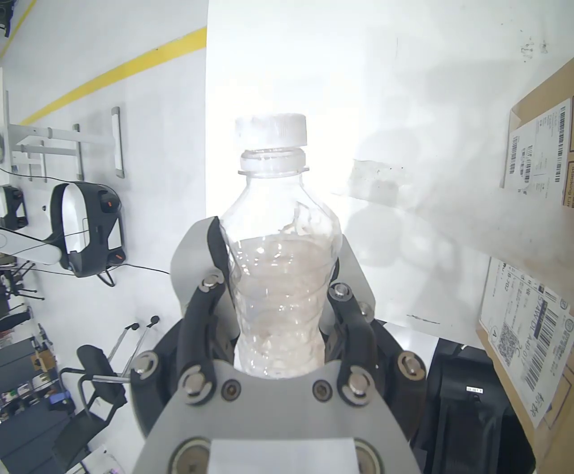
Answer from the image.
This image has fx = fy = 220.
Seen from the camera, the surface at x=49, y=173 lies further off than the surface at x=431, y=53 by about 1.92 m.
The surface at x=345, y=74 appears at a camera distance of 0.25 m.
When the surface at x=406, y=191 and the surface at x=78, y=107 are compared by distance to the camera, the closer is the surface at x=406, y=191.
